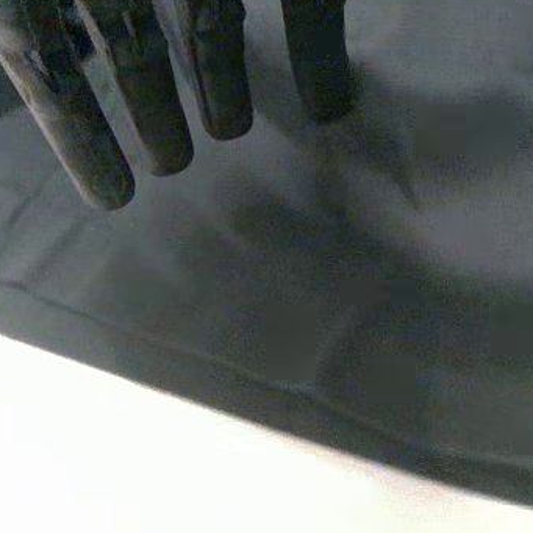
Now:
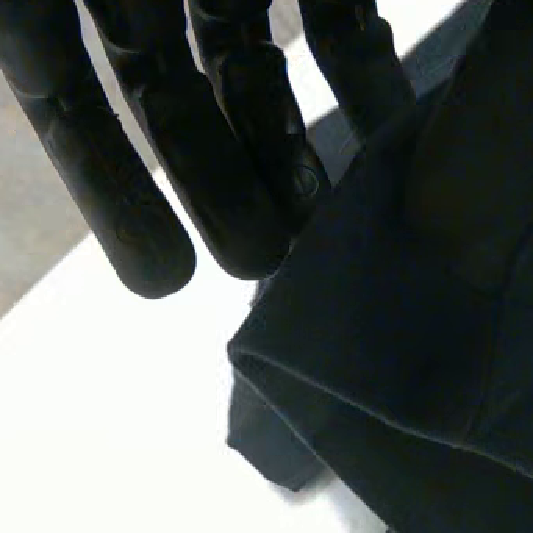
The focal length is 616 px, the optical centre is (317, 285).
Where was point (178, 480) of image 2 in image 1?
out of view
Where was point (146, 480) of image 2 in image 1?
out of view
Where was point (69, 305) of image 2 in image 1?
out of view
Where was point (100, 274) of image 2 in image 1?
out of view
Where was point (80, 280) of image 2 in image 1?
out of view
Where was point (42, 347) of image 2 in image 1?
out of view
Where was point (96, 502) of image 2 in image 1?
out of view
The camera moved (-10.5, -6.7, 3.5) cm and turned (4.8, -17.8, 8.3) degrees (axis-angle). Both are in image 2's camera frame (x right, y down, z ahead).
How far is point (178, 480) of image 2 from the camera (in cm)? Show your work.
Same point in image 1: out of view, so can't triangulate
Depth ≈ 34.2 cm
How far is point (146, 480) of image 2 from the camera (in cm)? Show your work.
Same point in image 1: out of view, so can't triangulate
Depth ≈ 36.1 cm
